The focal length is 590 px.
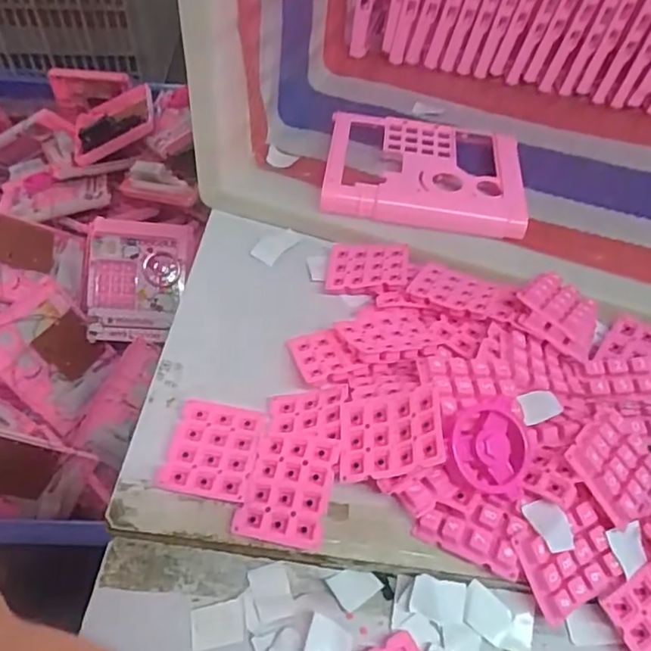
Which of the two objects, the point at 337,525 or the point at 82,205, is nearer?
the point at 337,525

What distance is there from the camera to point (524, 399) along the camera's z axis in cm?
36.1

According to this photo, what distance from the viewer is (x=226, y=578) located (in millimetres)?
322

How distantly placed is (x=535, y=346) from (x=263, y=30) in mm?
319

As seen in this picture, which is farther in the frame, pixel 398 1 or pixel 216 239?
pixel 398 1

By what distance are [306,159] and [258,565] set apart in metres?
0.333

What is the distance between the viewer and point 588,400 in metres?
0.373

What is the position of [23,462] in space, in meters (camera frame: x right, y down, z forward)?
(-0.336, 0.152, 0.653)

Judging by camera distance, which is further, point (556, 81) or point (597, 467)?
point (556, 81)

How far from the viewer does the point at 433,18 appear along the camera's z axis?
2.004 feet

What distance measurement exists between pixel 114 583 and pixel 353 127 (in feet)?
1.323

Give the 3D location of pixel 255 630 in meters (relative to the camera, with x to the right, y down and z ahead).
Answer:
(-0.036, 0.157, 0.304)

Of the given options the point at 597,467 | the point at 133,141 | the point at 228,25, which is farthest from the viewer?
the point at 133,141

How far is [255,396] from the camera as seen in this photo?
14.83 inches

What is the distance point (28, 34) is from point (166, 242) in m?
1.202

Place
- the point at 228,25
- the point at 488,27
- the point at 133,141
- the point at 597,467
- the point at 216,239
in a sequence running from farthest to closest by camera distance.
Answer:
1. the point at 133,141
2. the point at 488,27
3. the point at 216,239
4. the point at 228,25
5. the point at 597,467

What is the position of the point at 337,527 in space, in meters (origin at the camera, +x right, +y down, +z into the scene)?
(0.007, 0.114, 0.333)

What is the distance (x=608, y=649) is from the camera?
0.312 m

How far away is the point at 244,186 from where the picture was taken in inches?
18.94

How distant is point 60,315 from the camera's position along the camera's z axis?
0.774 metres

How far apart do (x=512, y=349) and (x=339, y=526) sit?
158 millimetres

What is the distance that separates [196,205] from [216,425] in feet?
2.031

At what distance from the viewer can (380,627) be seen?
1.028 feet
